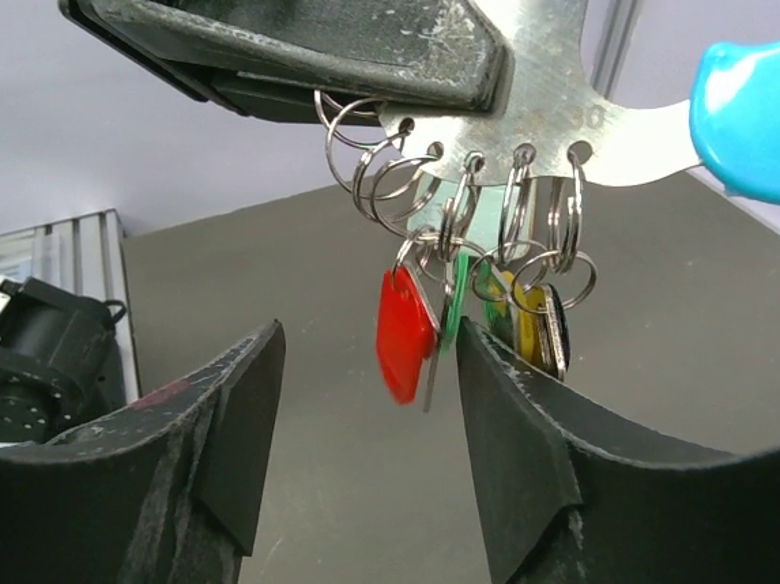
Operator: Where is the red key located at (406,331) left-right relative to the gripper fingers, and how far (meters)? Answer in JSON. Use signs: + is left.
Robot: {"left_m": -0.009}
